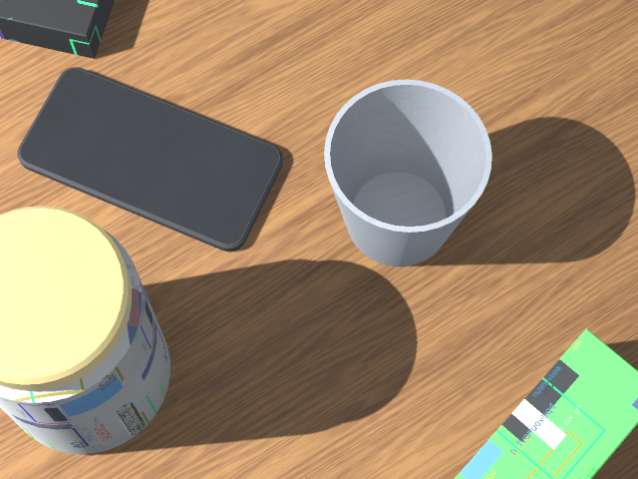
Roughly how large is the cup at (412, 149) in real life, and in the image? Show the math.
Real size ≈ 9.0 cm
Edge pixels: (349, 230), (455, 95)
Size in the image = √((455 - 349)² + (230 - 95)²) = 172 px
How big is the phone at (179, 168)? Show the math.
Real size ≈ 14.3 cm
Edge pixels: (40, 111), (264, 204)
Size in the image = √((264 - 40)² + (204 - 111)²) = 243 px
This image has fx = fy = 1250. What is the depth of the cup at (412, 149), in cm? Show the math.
Distance = focal length × real size / size in the image = 1250 × 9.0 / 172 = 65.4 cm
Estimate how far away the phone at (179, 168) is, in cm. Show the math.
Distance = focal length × real size / size in the image = 1250 × 14.3 / 243 = 73.6 cm
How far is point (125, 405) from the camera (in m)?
0.607
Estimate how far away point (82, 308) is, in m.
0.543
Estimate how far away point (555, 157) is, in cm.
72.4
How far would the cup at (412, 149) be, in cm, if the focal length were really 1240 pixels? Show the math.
Distance = focal length × real size / size in the image = 1240 × 9.0 / 172 = 64.9 cm
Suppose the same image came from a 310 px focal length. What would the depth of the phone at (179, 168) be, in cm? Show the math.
Distance = focal length × real size / size in the image = 310 × 14.3 / 243 = 18.2 cm
